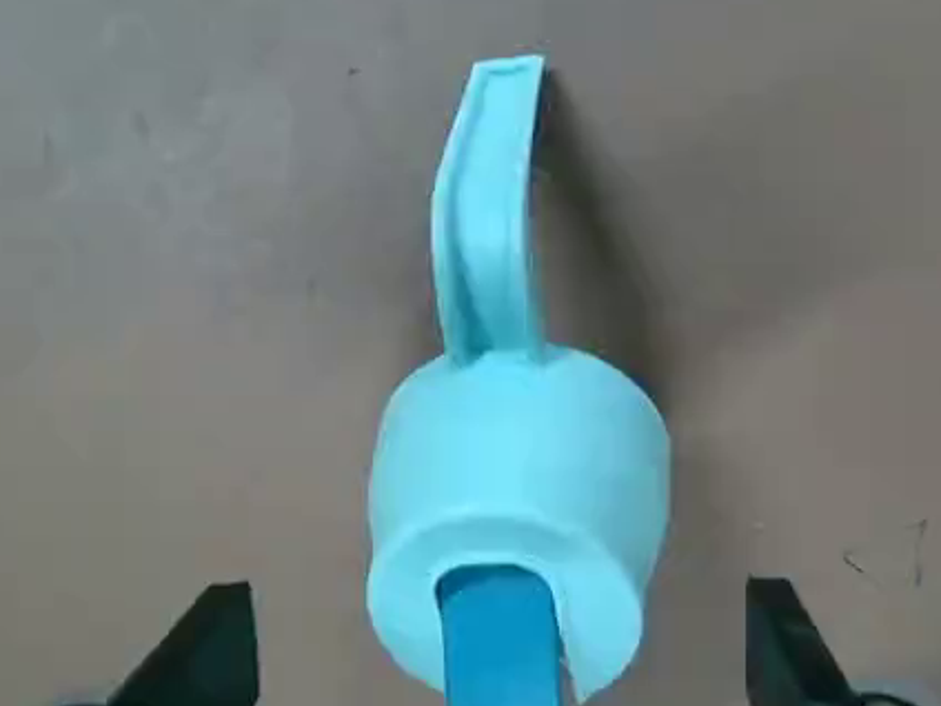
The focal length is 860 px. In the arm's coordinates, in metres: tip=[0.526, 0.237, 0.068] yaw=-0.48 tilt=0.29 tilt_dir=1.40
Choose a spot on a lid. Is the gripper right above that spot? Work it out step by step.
Lid: at (518, 476)
Spot straight below the gripper: (505, 593)
Gap right in the image ≈ 0.003 m
Gap up in the image ≈ 0.021 m
Image right, in the arm's axes = (cos(yaw), sin(yaw)) = (cos(-0.48), sin(-0.48)) = (0.887, -0.462)
Image up, in the arm's axes = (-sin(yaw), cos(yaw)) = (0.462, 0.887)
Move = gap right · image right + gap up · image up = 0.003 · (0.887, -0.462) + 0.021 · (0.462, 0.887) = (0.012, 0.017) m
New position = tip + move = (0.526, 0.237) + (0.012, 0.017) = (0.538, 0.254) m
Distance to move = √(0.012² + 0.017²) = 0.021 m
Lined up (within 0.02 m)? 0.021 ≥ 0.02, so no
